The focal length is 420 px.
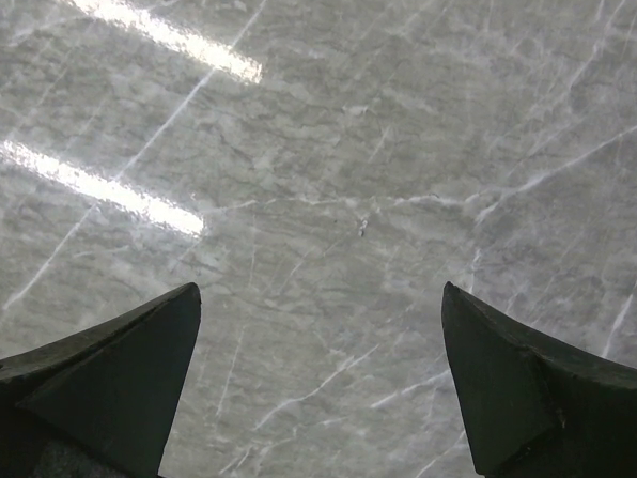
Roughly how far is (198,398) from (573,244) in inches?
12.92

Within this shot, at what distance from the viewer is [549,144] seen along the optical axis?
30.0 centimetres

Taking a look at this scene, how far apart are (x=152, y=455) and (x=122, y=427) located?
0.02 meters

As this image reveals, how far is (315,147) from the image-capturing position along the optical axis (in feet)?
1.01

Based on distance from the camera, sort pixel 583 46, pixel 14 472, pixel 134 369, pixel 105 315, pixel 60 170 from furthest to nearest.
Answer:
pixel 105 315 → pixel 60 170 → pixel 583 46 → pixel 134 369 → pixel 14 472

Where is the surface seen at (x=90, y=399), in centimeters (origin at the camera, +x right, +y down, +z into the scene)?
(-4.6, 3.2, 8.5)

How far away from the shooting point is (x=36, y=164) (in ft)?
1.04

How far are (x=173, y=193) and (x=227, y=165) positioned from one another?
0.05 m

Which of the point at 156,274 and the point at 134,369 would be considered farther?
the point at 156,274

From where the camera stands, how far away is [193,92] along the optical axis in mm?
302

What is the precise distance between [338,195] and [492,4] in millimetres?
167

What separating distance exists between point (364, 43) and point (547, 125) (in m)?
0.14

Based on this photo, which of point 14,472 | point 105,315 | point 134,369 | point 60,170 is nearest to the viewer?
point 14,472

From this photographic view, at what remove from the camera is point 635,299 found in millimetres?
323

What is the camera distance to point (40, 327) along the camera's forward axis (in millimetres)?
347

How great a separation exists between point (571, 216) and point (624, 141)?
0.211 feet

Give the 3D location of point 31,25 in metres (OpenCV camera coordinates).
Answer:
(-0.198, -0.148, 0.296)

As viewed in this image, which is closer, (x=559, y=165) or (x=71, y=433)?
(x=71, y=433)

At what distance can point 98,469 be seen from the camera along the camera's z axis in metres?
0.09

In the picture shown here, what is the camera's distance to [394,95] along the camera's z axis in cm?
29.7

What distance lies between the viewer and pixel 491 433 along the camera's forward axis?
0.10 m

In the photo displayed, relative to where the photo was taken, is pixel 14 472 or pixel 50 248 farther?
pixel 50 248

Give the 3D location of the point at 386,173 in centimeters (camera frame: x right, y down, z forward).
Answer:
(5.0, -4.8, 30.9)
